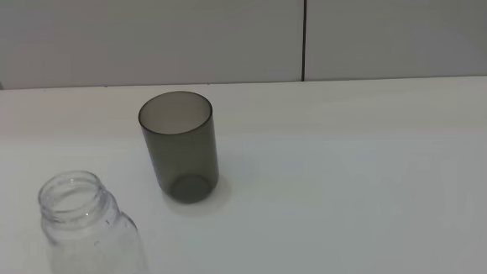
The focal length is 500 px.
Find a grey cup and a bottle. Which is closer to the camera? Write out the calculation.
Grey cup: pixel (191, 132), depth ≈ 46.1 cm
Bottle: pixel (97, 258), depth ≈ 33.3 cm
Comparison: 33.3 < 46.1
Closer: bottle
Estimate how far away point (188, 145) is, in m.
0.47
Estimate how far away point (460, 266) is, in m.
0.46
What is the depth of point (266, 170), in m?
0.56
